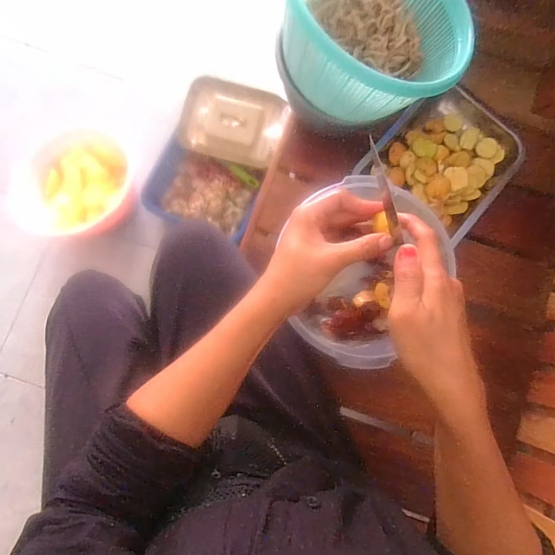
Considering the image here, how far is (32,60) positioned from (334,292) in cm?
102.8

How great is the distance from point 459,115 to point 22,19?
3.589 feet

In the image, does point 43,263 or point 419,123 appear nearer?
point 419,123

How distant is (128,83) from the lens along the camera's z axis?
1.025 metres

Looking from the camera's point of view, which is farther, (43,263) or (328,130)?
(43,263)

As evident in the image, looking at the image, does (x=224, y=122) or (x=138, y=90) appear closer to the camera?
(x=224, y=122)

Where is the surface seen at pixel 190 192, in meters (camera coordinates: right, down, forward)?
(-0.211, -0.208, 0.912)

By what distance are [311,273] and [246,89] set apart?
27.84 inches

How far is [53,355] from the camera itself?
1.580 ft

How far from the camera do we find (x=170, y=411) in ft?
0.957

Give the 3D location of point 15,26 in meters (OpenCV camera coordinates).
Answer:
(-0.672, -0.643, 0.962)

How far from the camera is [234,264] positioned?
1.692 ft

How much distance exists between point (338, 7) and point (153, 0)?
33.00 inches

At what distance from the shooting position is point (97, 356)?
0.481 m

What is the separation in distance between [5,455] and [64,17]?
1.084 m

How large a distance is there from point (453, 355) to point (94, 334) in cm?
42.4

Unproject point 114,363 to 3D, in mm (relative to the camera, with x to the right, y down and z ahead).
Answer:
(-210, 112, 485)

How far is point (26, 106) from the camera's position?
97.2 centimetres

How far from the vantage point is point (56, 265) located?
909 millimetres

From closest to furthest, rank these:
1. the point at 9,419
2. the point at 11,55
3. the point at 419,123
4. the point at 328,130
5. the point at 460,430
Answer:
the point at 460,430
the point at 328,130
the point at 419,123
the point at 9,419
the point at 11,55

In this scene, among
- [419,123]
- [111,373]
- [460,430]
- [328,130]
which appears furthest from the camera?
[419,123]

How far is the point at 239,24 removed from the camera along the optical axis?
108.5cm

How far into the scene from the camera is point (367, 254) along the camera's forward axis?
1.076ft
